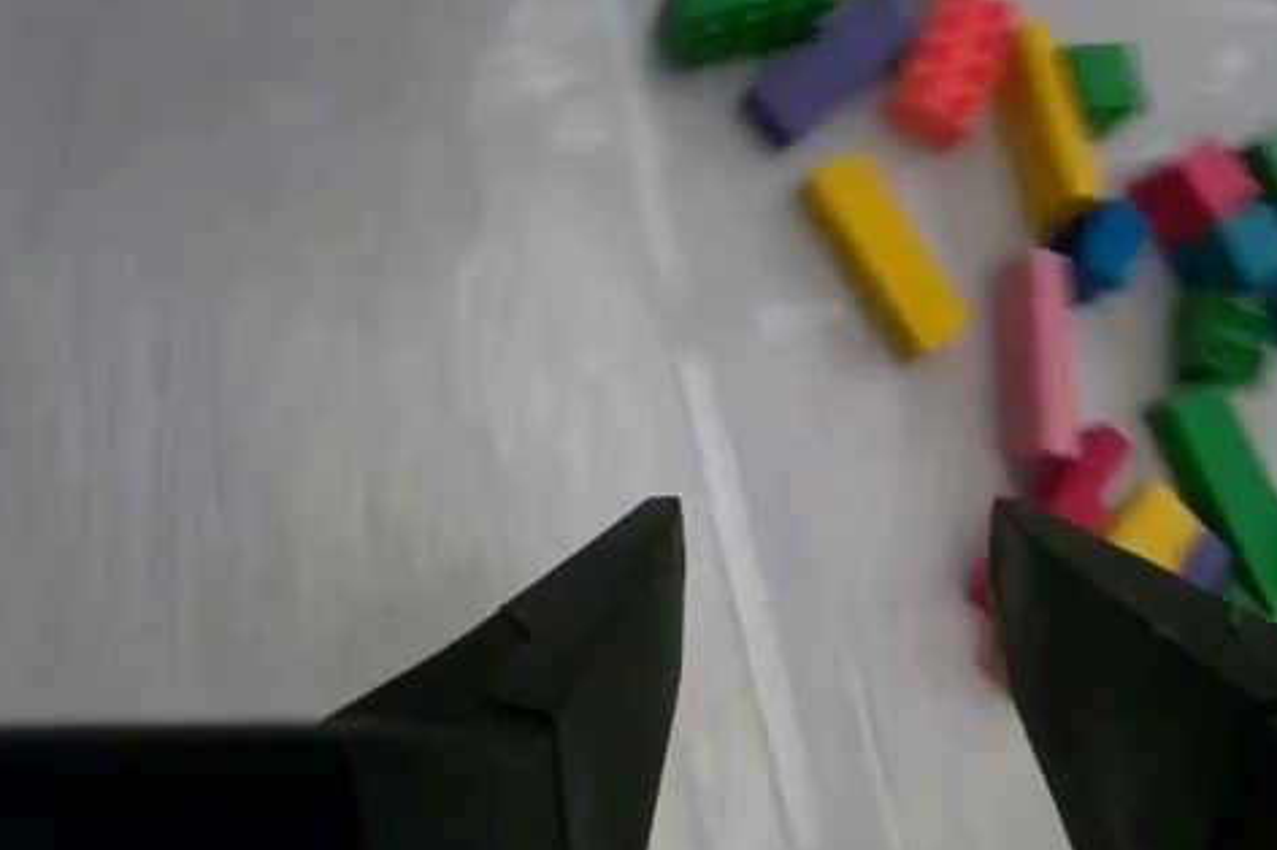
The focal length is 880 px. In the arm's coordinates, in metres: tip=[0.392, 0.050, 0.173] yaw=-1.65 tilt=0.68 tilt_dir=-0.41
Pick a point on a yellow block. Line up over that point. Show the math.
Yellow block: at (883, 250)
Spot straight below the gripper: (636, 601)
Error right in the picture: about 0.081 m
Error up in the picture: about 0.122 m
Picture right, in the arm's axes = (cos(yaw), sin(yaw)) = (cos(-1.65), sin(-1.65)) = (-0.079, -0.997)
Picture up, in the arm's axes = (-sin(yaw), cos(yaw)) = (0.997, -0.079)
Move = error right * picture right + error up * picture up = 0.081 * (-0.079, -0.997) + 0.122 * (0.997, -0.079) = (0.115, -0.090) m
Goal = tip + move = (0.392, 0.050) + (0.115, -0.090) = (0.507, -0.040) m
Distance to move = sqrt(0.115^2 + (-0.090)^2) = 0.146 m
Already lined up (within 0.02 m)? 0.146 >= 0.02, so no
